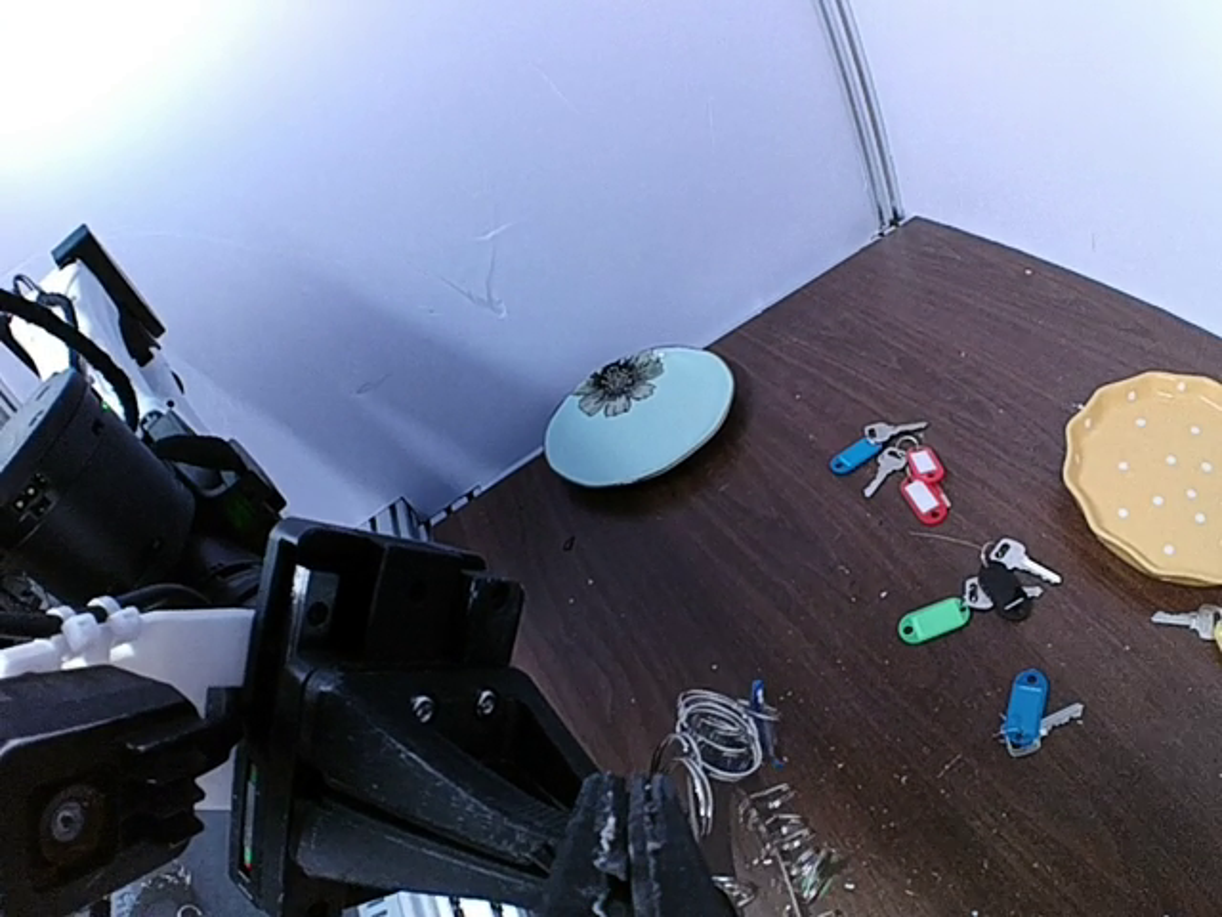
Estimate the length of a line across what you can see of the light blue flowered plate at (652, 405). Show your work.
Physical size ≈ 19.4 cm
Edge pixels: (545, 448), (731, 386)
Size in the image = √((731 - 545)² + (448 - 386)²) = 196 px
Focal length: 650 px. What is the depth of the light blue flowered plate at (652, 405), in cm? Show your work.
Depth = focal length × physical size / size in the image = 650 × 19.4 / 196 = 64.3 cm
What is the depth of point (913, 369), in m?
0.546
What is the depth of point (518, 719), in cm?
14.9
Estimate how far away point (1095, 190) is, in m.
0.469
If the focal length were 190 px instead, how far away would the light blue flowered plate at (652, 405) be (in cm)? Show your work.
Depth = focal length × physical size / size in the image = 190 × 19.4 / 196 = 18.8 cm
